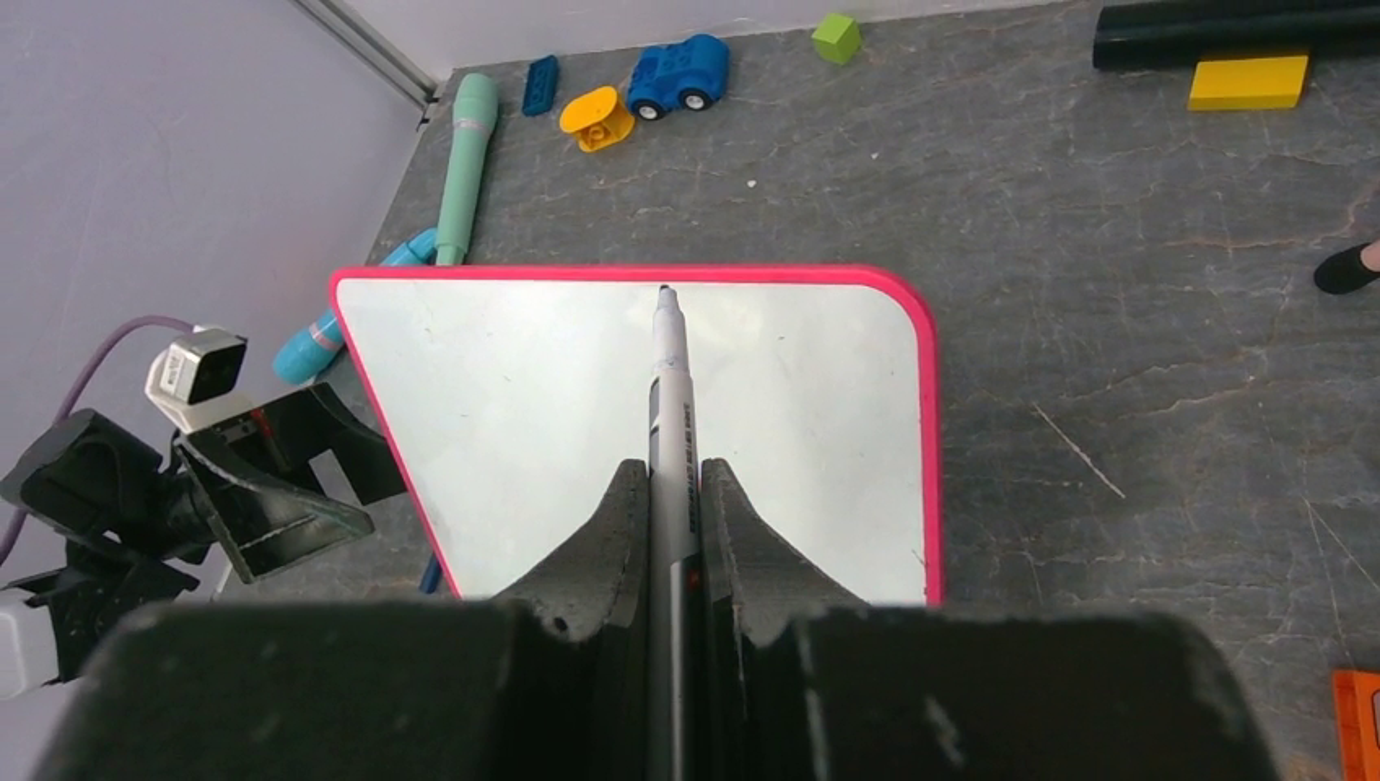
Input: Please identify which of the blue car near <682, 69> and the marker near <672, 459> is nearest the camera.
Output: The marker.
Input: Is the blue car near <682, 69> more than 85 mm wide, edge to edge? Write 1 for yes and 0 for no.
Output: 0
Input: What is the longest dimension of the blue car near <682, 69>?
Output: Around 9.2 cm.
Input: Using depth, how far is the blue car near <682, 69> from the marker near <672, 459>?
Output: Around 54.1 cm.
